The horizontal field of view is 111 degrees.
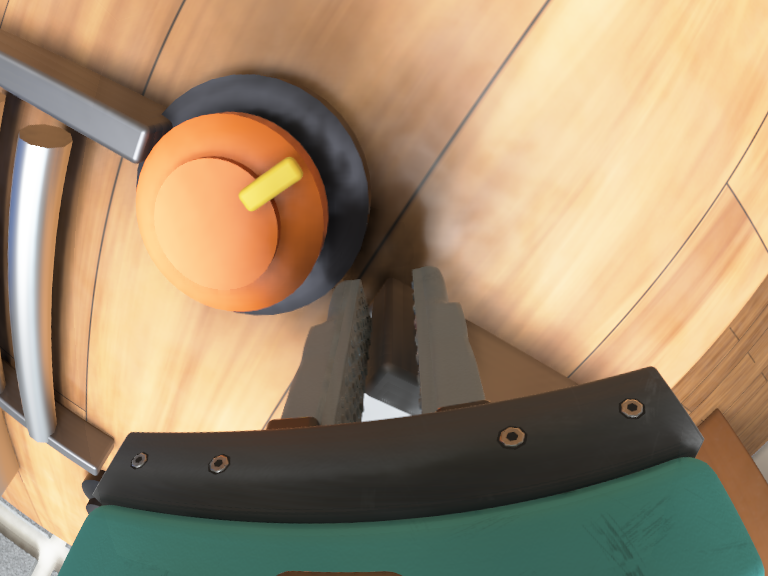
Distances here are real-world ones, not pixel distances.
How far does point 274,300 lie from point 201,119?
0.07 metres

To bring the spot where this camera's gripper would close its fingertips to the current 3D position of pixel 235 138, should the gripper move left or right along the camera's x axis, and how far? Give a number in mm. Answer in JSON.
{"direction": "left", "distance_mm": 51}

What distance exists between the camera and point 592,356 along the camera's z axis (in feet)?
0.64

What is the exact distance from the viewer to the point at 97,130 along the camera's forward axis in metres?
0.11

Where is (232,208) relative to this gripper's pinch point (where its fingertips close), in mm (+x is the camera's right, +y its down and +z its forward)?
(-53, -29, -31)

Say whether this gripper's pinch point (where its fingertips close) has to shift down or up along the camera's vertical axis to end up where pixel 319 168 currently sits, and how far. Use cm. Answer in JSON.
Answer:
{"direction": "up", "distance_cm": 4.7}

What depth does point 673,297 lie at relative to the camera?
178 mm

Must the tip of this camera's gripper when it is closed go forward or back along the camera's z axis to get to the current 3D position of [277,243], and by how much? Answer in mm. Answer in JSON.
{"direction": "back", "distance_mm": 24}

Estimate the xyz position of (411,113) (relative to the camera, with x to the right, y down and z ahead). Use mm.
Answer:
(11, -68, 144)

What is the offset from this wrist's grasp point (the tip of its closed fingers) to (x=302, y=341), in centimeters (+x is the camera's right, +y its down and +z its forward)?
(-4.4, 2.4, 4.4)

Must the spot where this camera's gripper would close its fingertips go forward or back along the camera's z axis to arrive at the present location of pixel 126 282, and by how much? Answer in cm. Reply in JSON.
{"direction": "forward", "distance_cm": 3.2}

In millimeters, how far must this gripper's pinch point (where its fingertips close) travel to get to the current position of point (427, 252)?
31

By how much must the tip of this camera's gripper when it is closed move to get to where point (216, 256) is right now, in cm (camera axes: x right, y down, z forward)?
(-6.2, -1.4, -2.3)

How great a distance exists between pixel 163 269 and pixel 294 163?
7.2cm

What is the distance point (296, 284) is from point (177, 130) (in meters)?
0.07

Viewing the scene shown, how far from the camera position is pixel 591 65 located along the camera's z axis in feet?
0.42

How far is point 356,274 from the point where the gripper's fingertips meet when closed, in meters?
0.03

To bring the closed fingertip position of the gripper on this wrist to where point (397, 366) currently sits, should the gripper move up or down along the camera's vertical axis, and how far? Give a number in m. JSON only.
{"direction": "down", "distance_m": 0.022}

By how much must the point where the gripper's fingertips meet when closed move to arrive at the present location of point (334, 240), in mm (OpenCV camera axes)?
(-22, -22, 1)

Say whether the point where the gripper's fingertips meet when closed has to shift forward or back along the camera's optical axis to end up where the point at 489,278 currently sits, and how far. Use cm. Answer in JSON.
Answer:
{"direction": "forward", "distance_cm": 2.4}
